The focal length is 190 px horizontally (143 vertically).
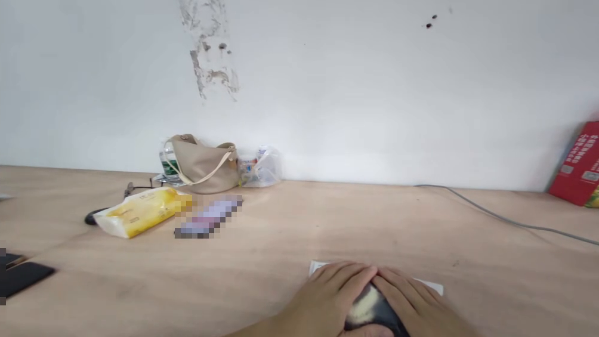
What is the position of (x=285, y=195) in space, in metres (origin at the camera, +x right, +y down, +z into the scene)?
(-0.041, 0.106, 0.596)

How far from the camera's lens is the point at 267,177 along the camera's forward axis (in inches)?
23.96

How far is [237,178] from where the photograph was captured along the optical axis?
0.66 m

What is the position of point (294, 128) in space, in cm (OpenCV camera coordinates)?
(-2.0, -25.1, 86.9)

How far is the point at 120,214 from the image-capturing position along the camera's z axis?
0.45 m

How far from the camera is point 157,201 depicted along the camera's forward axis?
500mm

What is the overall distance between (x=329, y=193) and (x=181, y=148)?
465 mm

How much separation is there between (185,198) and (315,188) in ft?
1.22

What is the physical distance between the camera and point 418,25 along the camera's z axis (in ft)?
2.94

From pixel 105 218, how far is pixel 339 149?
75.6 centimetres

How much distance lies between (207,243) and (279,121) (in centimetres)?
67.4

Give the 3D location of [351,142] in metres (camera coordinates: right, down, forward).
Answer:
(0.246, -0.162, 0.852)

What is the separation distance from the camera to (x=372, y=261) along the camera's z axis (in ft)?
1.14

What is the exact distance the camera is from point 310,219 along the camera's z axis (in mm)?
469

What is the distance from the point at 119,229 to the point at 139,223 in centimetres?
3.2

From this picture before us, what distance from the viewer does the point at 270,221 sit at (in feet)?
1.54

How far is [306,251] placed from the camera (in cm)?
37.8

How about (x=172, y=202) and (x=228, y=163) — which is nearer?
(x=172, y=202)

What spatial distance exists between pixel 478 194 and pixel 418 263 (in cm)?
40.0
